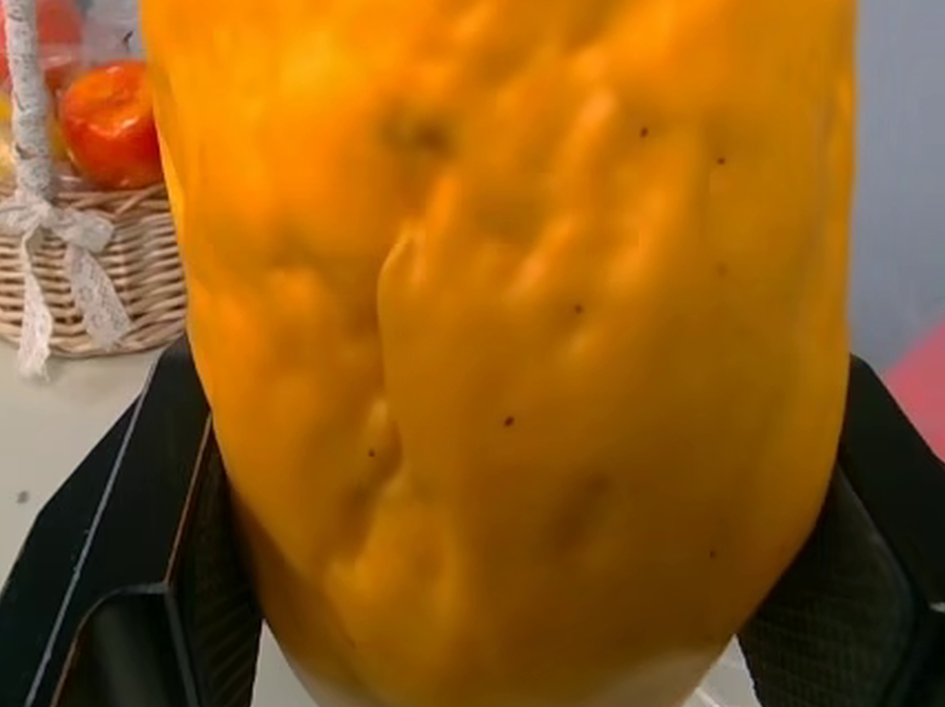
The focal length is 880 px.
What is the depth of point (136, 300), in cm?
50.8
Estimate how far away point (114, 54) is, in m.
0.520
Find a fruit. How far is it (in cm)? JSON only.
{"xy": [500, 193], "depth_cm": 5.3}
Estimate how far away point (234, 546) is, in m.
0.069
